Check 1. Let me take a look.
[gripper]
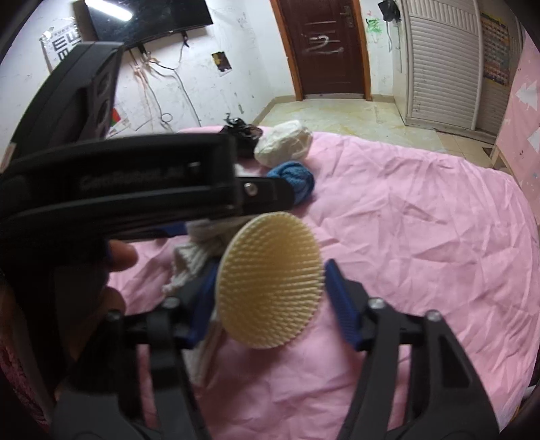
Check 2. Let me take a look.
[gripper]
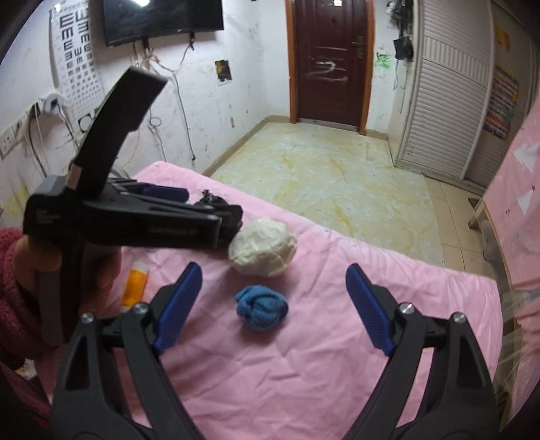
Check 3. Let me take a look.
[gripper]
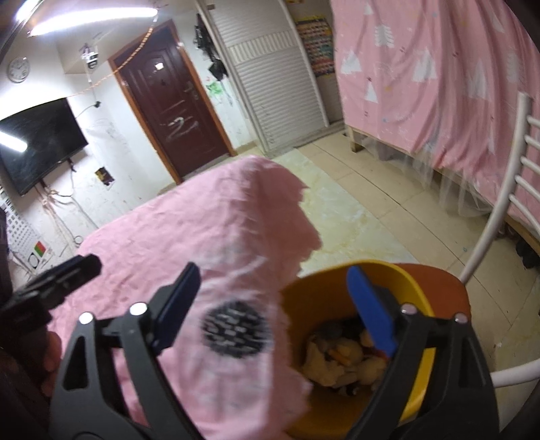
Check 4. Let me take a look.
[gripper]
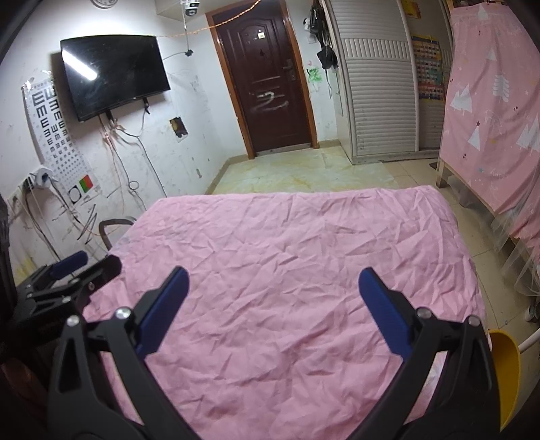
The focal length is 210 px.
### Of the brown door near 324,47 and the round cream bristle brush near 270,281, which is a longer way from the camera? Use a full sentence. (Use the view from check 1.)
Given the brown door near 324,47 and the round cream bristle brush near 270,281, the farther one from the lens is the brown door.

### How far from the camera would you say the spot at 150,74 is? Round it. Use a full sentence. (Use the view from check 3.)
The distance from the camera to the spot at 150,74 comes out to 173 centimetres.

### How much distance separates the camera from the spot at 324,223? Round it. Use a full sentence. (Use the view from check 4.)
The estimated depth of the spot at 324,223 from the camera is 26 centimetres.

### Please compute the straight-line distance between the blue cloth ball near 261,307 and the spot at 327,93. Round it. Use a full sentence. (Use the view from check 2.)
As the crow flies, the blue cloth ball near 261,307 to the spot at 327,93 is 237 centimetres.

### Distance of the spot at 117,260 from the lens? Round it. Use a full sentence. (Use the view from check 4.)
Relative to the camera, the spot at 117,260 sits at a depth of 14 centimetres.

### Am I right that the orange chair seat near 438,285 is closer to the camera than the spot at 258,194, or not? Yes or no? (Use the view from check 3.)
No

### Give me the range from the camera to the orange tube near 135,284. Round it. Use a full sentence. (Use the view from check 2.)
From the lens, the orange tube near 135,284 is about 16 centimetres away.

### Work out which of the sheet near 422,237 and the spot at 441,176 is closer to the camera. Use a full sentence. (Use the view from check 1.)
In the comparison between the sheet near 422,237 and the spot at 441,176, the closer to the camera is the sheet near 422,237.

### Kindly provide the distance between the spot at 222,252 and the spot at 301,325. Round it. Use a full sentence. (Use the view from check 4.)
Between the spot at 222,252 and the spot at 301,325, the distance is 14 centimetres.

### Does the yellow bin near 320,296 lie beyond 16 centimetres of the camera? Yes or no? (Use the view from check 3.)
Yes

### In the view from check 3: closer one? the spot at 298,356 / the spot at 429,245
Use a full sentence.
Out of the spot at 298,356 and the spot at 429,245, closest to the camera is the spot at 298,356.

